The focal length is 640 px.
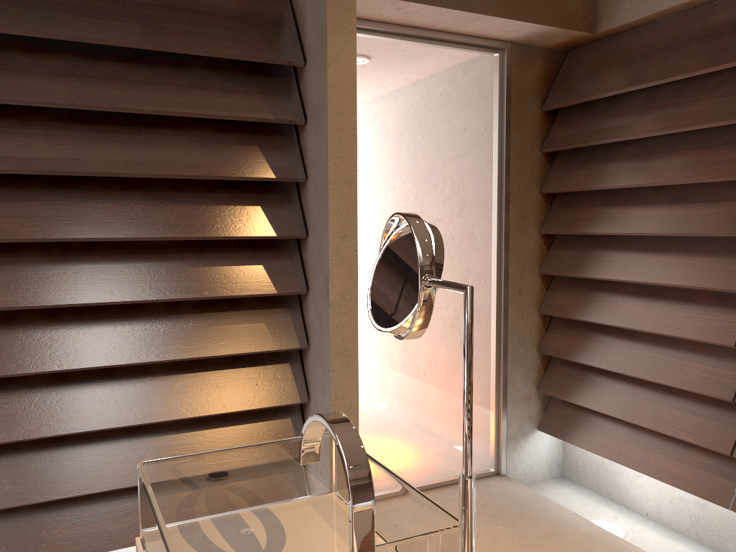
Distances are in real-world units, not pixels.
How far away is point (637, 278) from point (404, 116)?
1.15 m

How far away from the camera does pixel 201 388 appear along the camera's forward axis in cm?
207

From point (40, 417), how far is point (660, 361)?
7.14ft

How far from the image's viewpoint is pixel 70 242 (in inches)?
75.5

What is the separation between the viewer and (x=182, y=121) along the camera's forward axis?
80.3 inches

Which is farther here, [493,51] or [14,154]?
[493,51]

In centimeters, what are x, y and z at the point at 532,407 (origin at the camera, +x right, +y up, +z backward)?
(79, -63, -306)

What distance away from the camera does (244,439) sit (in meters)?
2.14

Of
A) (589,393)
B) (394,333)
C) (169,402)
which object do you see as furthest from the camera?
(589,393)

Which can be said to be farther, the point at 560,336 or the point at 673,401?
the point at 560,336

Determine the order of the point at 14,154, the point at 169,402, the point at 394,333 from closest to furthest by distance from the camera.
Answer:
the point at 394,333, the point at 14,154, the point at 169,402

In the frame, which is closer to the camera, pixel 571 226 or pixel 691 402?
pixel 691 402

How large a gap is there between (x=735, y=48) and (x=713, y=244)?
671 millimetres

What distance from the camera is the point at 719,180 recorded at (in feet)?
7.19

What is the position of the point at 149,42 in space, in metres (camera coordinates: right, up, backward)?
(-0.65, 0.69, -1.89)

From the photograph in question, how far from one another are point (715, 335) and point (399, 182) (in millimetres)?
1325

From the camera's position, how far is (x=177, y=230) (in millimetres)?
1968

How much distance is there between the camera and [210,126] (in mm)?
2074

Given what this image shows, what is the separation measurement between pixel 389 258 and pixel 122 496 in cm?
151

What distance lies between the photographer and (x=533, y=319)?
3.03 meters

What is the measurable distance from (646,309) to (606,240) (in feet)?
1.22

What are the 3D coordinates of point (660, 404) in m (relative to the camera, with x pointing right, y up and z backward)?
(1.14, -0.50, -2.49)

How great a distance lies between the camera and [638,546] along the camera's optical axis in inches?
97.7
